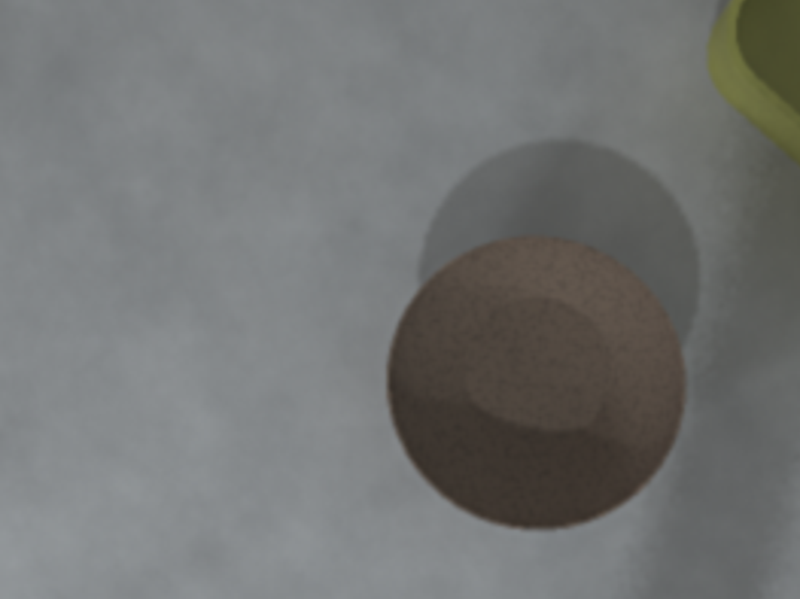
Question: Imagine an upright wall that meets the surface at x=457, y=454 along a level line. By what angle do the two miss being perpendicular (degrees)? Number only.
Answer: 49

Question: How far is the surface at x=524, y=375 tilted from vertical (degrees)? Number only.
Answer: 90

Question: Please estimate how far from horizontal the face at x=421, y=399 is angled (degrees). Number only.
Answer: 52

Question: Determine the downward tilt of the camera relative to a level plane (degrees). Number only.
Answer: 77

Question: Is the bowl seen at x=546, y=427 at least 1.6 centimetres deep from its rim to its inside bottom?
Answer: Yes

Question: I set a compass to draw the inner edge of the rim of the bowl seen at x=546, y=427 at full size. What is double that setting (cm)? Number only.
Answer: 11.1

